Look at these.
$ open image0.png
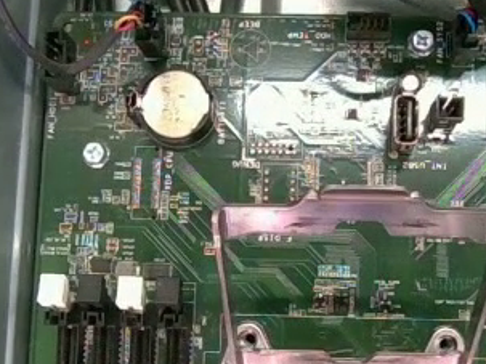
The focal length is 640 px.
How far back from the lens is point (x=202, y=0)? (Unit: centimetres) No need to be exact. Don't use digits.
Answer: twenty-one centimetres
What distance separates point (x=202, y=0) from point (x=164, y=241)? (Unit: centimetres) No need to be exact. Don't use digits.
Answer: eight centimetres
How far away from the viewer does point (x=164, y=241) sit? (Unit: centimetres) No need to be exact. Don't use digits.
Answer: nineteen centimetres
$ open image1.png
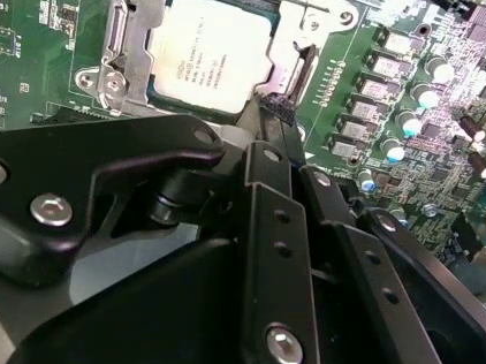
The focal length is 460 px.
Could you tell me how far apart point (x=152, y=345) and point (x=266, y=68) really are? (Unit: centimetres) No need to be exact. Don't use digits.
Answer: fourteen centimetres
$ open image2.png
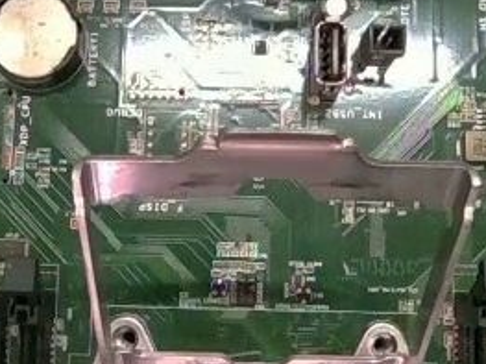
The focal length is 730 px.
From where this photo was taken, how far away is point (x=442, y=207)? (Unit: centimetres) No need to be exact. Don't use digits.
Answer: sixteen centimetres
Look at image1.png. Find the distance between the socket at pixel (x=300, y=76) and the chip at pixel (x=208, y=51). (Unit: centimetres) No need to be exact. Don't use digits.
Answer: four centimetres
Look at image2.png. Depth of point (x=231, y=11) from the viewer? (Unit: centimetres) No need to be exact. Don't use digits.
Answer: seventeen centimetres
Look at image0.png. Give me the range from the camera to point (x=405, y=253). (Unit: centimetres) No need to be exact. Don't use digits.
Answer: eighteen centimetres
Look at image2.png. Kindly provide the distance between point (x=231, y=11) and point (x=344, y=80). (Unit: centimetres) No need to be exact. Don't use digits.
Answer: three centimetres
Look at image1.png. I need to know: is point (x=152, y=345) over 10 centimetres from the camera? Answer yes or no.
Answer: no
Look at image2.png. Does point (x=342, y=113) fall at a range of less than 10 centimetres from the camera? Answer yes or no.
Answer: no
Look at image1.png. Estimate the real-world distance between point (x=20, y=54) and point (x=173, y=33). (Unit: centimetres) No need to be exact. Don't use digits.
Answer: seven centimetres
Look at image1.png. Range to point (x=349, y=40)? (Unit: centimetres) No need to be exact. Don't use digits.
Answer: eighteen centimetres
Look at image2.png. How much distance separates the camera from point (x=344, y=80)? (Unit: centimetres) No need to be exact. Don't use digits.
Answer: fifteen centimetres
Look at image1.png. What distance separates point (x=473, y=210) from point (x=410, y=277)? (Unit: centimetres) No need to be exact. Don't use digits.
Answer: fifteen centimetres
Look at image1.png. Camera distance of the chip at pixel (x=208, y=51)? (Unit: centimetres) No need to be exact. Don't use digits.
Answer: seventeen centimetres
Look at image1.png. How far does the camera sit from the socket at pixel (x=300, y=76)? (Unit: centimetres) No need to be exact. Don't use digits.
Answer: nineteen centimetres
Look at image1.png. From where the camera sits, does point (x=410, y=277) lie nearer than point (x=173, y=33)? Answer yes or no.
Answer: yes
